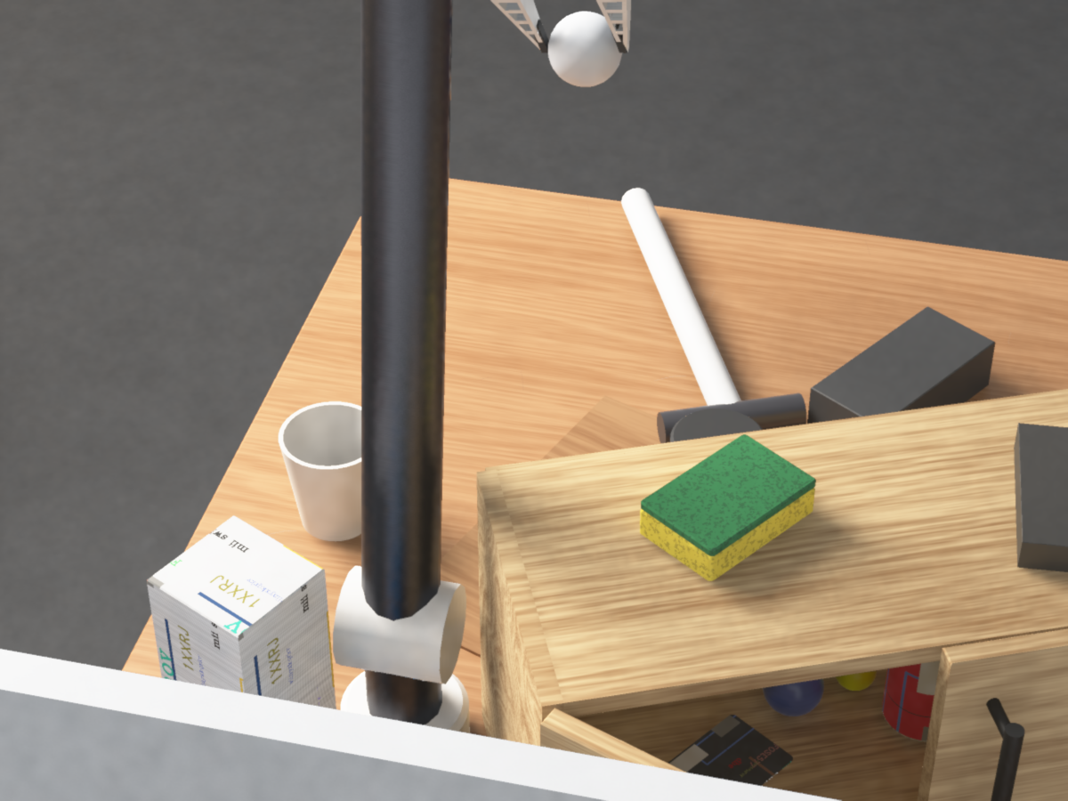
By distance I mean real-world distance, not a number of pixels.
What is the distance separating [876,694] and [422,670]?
0.312m

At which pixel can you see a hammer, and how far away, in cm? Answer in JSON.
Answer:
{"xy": [698, 331], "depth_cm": 175.1}

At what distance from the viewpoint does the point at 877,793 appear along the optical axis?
140.4 cm

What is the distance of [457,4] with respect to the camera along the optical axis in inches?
144.30

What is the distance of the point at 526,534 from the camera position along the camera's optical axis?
4.249ft

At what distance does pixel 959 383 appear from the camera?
1.703 metres

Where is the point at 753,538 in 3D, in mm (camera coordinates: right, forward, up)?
(125, 1272, -79)

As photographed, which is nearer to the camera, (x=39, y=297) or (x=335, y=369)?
(x=335, y=369)

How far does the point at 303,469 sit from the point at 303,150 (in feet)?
6.003

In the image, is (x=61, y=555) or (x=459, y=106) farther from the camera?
(x=459, y=106)

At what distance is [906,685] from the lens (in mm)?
1409

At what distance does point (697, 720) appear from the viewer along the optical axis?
1452 mm

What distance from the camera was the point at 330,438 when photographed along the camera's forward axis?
1617 millimetres

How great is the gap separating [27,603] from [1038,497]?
1576 millimetres

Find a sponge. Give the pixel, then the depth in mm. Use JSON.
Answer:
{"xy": [727, 506], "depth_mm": 1274}

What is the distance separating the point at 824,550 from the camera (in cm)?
128.4

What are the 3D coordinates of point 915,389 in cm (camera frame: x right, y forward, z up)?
(28.6, 167.0, 0.8)

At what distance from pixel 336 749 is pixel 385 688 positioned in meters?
0.558
